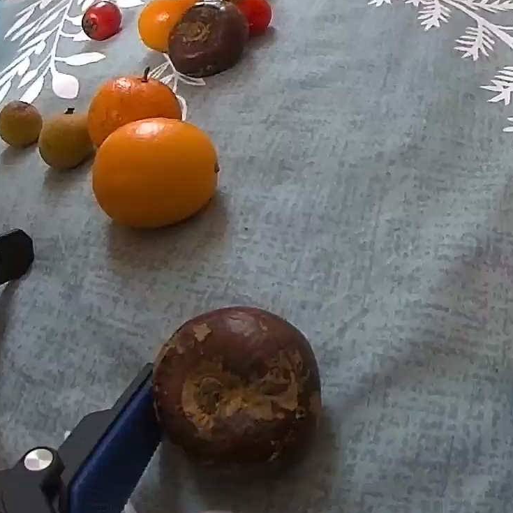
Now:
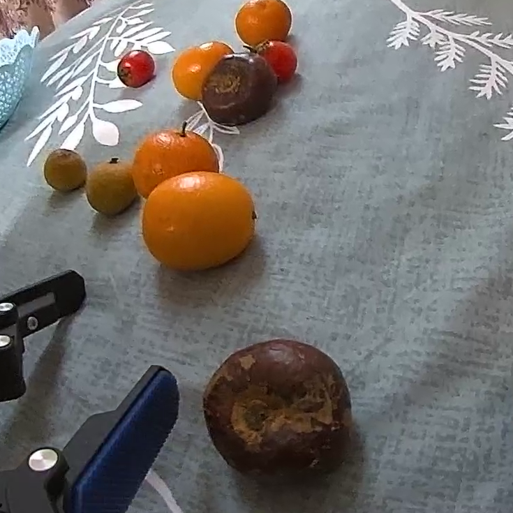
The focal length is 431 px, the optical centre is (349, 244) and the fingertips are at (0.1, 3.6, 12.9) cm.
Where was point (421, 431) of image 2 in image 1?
[403, 417]
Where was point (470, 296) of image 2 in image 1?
[457, 266]
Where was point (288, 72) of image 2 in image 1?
[262, 24]
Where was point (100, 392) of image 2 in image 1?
[45, 366]
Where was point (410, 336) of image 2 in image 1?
[391, 308]
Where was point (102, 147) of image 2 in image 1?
[61, 100]
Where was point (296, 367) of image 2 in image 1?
[257, 341]
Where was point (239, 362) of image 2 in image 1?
[192, 332]
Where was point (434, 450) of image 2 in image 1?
[418, 439]
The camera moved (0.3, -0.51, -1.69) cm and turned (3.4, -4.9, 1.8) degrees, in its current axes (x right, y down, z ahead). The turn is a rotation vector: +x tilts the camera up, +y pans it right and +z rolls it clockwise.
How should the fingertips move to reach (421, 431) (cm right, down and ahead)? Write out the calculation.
Same point in image 1: (403, 417)
Lens distortion: large, but it has little effect on this depth
With the camera's turn undone = (403, 417) rotated by (-3.4, 4.9, -1.8) degrees = (449, 448)
Parallax in x = 449 - 421 = 28 px
Pixels from centre = 449 - 349 = 100 px
Depth = (focal length * move right - pixels from centre * move ahead) / parallax = (431 * 0.3 - 100 * (-1.69)) / 28 = (129.3 - (-169)) / 28 = 298.3 / 28 = 10.7 cm
Right of the camera ≈ 1.9 cm
Down from the camera ≈ 5.0 cm
From the fingertips = (right, down, depth) - fingertips = (1.9, 5.0, 10.7) - (0.1, 3.6, 12.9) = (1.8, 1.4, -2.2) cm
Is that point where the fingertips would close? maybe
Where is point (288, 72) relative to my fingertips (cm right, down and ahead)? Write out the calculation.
Same point in image 1: (262, 24)
Lens distortion: too large to triangulate
Depth by eye ≈ 24.1 cm
Right of the camera ≈ -3.7 cm
Down from the camera ≈ -10.3 cm
From the fingertips = (right, down, depth) - fingertips = (-3.7, -10.3, 24.1) - (0.1, 3.6, 12.9) = (-3.8, -13.9, 11.2) cm
Is that point where the fingertips would close? no
